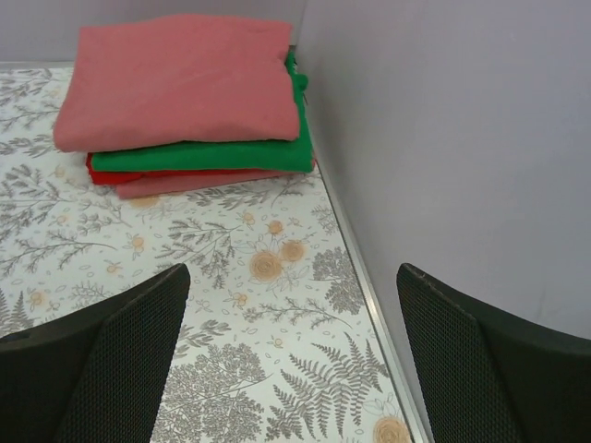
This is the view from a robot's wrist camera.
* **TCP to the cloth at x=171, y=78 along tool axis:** 31.9 cm
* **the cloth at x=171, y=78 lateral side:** left
